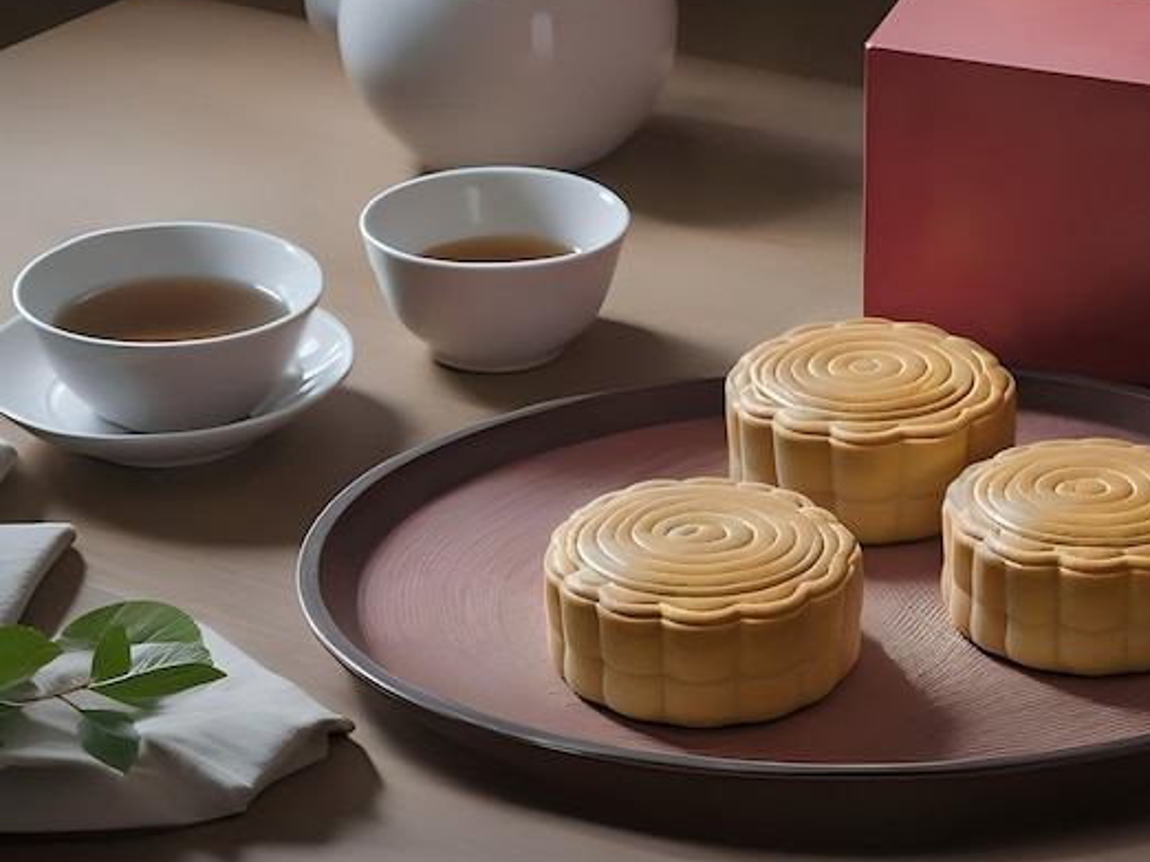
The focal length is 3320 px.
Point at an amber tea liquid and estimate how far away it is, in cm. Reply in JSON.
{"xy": [170, 309], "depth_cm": 103.8}
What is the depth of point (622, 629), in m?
0.884
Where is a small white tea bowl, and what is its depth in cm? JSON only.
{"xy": [153, 356], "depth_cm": 98.3}
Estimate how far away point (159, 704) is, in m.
0.879
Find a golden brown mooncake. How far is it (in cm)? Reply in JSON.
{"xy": [703, 600], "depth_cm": 88.4}
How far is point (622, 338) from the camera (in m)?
1.101
